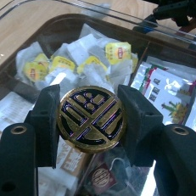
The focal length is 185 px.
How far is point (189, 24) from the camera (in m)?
0.282
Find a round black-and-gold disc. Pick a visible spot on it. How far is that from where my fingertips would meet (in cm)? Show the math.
Where the fingertips would meet: pixel (87, 106), depth ≈ 11.4 cm
Round black-and-gold disc: pixel (91, 119), depth ≈ 9.0 cm
Forward = object depth - fingertip depth = 9.0 - 11.4 = -2.4 cm
Right of the fingertips ≈ 0.0 cm
Down from the fingertips ≈ 0.5 cm
Distance = √(forward² + right² + down²) = √((-2.4)² + 0.0² + 0.5²) = 2.5 cm
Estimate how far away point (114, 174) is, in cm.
15.6
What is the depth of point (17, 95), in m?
0.218
